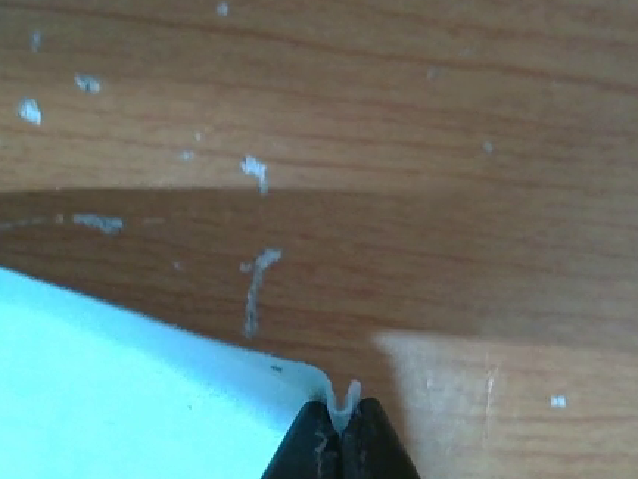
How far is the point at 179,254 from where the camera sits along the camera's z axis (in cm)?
11.6

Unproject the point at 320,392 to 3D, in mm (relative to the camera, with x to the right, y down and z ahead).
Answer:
(0, 31, 117)

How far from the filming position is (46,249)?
0.12m

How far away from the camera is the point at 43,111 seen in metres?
0.11

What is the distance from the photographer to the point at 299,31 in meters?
0.10

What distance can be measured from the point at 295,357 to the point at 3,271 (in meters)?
0.06

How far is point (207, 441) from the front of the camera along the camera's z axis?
0.418 ft

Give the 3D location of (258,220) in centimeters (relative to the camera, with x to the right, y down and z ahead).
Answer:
(-1.2, -0.4, 11.1)

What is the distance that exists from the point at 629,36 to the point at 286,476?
0.278ft

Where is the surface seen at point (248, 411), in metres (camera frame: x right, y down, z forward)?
(-0.015, 0.036, 0.123)

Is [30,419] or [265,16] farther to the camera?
[30,419]

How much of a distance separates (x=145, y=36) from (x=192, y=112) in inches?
0.62

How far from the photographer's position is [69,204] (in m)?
0.12

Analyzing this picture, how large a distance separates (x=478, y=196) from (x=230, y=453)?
76 mm

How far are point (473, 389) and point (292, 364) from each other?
3.7cm

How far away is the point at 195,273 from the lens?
0.12m

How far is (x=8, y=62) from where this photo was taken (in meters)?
0.11

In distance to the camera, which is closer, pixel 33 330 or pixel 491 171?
pixel 491 171

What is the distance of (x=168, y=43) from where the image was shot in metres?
0.10

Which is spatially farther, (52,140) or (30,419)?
(30,419)

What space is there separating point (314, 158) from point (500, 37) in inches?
1.49
